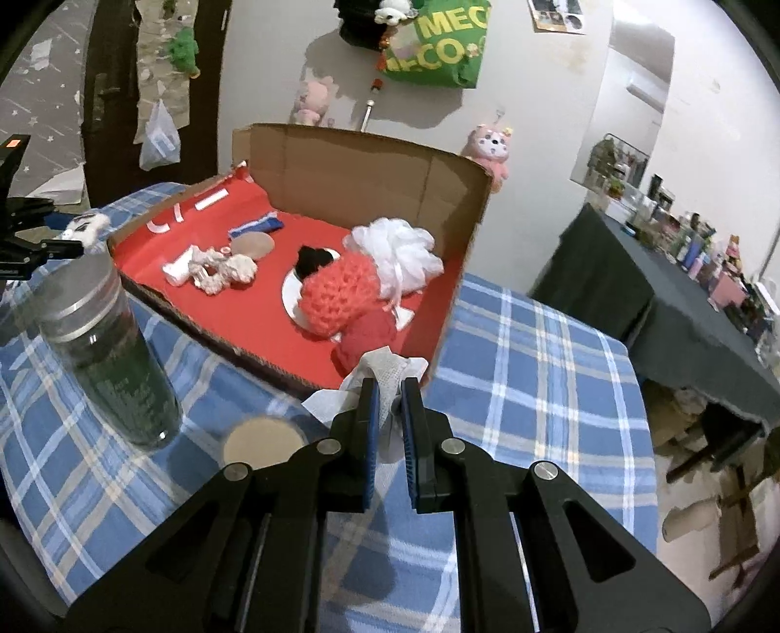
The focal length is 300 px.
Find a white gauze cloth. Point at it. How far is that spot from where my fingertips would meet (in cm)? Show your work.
Where the fingertips would meet: at (389, 393), depth: about 12.9 cm
White gauze cloth: at (396, 247), depth: about 29.4 cm
Forward = object depth - fingertip depth = 29.4 - 12.9 = 16.5 cm
Right of the fingertips: about 0.8 cm
Down from the fingertips: about -10.0 cm
Distance = sqrt(forward^2 + right^2 + down^2) = sqrt(16.5^2 + 0.8^2 + (-10.0)^2) = 19.3 cm
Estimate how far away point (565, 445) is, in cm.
20.8
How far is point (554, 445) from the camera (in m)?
0.208
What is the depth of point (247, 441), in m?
0.108
